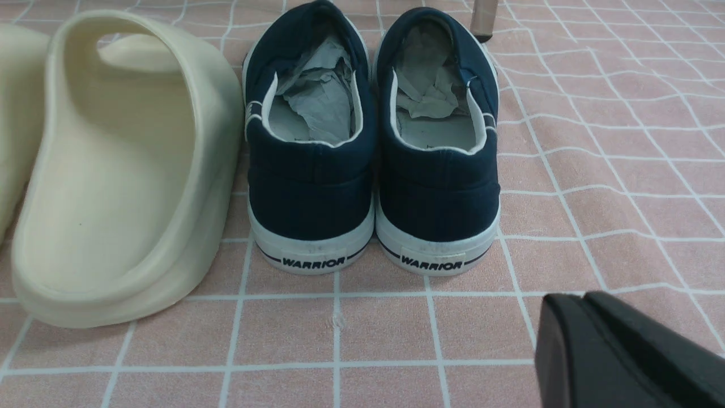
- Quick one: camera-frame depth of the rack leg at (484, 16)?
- approx. 49.3 centimetres
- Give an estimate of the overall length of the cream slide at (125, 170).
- approx. 16.6 centimetres
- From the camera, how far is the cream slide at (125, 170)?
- approx. 30.5 centimetres
